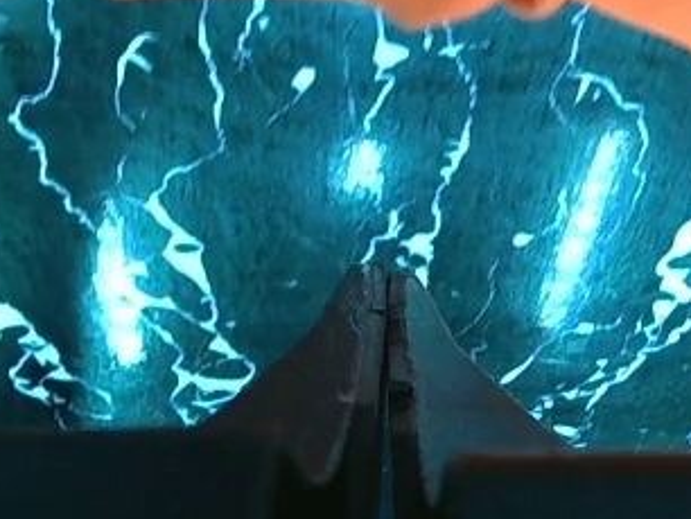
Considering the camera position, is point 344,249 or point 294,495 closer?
point 294,495

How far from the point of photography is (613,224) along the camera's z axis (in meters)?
0.26

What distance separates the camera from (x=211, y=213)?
23.8 centimetres

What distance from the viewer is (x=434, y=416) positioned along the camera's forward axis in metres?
0.09

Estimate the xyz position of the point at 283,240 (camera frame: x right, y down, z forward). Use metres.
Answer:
(-0.017, -0.006, 0.249)

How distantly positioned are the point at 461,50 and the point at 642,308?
134 mm

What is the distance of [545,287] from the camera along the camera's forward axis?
0.28m

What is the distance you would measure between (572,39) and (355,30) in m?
0.05

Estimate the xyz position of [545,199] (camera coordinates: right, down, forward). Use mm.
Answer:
(57, -17, 248)

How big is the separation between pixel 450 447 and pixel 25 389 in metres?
0.24

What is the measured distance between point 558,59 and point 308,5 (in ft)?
0.21

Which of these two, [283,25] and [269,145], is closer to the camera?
[283,25]

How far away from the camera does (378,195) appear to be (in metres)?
0.24

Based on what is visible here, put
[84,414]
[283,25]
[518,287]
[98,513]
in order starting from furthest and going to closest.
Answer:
[84,414]
[518,287]
[283,25]
[98,513]

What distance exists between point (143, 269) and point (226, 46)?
0.264 ft

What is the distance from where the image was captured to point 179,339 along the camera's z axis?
279 mm

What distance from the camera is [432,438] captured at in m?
0.08

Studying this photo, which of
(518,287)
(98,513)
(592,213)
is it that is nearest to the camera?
(98,513)

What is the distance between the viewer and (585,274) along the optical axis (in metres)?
0.28

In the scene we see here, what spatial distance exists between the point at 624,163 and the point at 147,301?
142 millimetres

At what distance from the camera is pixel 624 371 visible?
0.33m

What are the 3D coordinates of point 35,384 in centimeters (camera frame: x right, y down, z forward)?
(-9.8, 3.9, 28.9)

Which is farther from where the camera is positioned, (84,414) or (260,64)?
(84,414)
